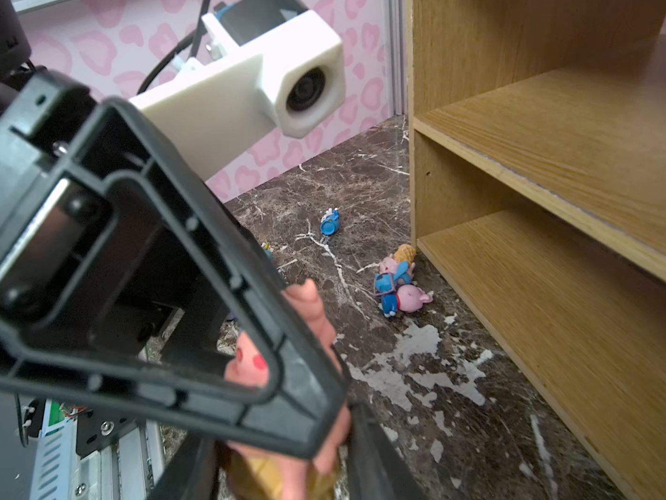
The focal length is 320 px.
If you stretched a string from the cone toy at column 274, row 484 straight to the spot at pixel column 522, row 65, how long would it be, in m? 0.407 m.
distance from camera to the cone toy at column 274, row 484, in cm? 7.8 cm.
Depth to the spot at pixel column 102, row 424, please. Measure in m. 0.309 m.
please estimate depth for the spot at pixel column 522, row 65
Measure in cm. 34.9 cm.
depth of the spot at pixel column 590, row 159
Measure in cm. 23.3 cm.
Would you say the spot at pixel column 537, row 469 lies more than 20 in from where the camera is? Nope.
